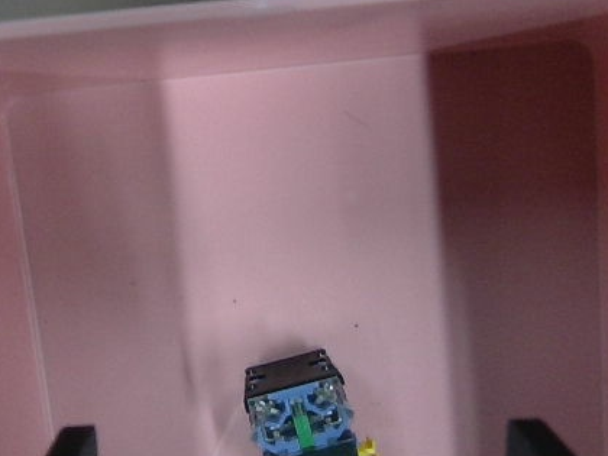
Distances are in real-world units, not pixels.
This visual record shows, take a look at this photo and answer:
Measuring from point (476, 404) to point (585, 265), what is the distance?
0.224ft

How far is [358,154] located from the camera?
25.0 centimetres

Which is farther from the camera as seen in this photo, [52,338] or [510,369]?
[510,369]

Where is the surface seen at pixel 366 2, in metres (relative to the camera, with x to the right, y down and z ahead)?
(0.014, -0.049, 0.145)

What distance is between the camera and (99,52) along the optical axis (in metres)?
0.17

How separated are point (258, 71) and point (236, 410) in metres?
0.13

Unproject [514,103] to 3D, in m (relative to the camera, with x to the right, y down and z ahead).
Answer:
(0.078, -0.046, 0.255)

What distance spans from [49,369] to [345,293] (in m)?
0.12

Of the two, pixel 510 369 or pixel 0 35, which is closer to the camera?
pixel 0 35

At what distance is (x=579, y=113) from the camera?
25.8cm

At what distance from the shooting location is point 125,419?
255mm

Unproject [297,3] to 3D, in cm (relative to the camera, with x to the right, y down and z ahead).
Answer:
(-0.1, -4.8, 14.3)

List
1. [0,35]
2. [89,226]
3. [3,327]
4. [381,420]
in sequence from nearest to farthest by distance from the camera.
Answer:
[0,35] → [3,327] → [89,226] → [381,420]

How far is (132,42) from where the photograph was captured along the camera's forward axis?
0.528ft

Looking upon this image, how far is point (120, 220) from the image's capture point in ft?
0.79

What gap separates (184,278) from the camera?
0.25m

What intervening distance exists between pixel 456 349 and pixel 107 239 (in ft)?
0.46

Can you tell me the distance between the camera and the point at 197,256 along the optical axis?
0.815 feet

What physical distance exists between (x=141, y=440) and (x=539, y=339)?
159mm

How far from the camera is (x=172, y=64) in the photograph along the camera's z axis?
21.3 centimetres

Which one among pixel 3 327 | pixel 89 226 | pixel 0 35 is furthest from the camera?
pixel 89 226

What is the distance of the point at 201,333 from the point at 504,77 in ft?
0.48

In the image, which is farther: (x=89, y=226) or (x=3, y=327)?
(x=89, y=226)
